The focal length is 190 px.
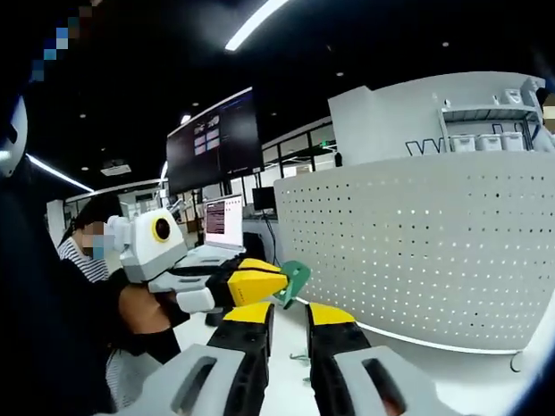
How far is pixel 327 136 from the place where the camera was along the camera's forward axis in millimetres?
3695

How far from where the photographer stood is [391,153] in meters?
2.262

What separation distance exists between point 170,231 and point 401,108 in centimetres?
300.0

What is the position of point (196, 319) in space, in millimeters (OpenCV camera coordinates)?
(-258, 343, 476)

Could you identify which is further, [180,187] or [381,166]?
[180,187]

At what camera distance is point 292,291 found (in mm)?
149

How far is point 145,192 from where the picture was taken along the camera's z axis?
495.4 cm

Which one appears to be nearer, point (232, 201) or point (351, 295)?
point (351, 295)

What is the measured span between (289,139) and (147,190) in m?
4.578

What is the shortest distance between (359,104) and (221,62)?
2.087 metres

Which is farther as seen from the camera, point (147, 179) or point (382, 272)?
point (147, 179)

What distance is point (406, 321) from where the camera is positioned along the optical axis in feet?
0.864

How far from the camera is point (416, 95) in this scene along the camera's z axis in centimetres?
178.0

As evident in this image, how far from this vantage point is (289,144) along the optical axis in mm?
4586

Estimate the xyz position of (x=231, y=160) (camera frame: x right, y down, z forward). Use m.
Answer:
(-0.180, -0.185, 0.703)

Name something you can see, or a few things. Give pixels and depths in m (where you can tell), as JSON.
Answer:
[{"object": "white perforated mounting plate", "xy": [418, 245], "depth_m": 0.246}, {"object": "white table", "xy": [436, 376]}, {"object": "loose green hook", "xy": [302, 357], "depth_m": 0.297}, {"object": "laptop", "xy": [223, 223], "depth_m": 0.872}, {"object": "big screen", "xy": [213, 138], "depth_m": 0.733}]

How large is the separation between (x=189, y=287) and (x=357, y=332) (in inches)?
5.03

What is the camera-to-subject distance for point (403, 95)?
192.3cm
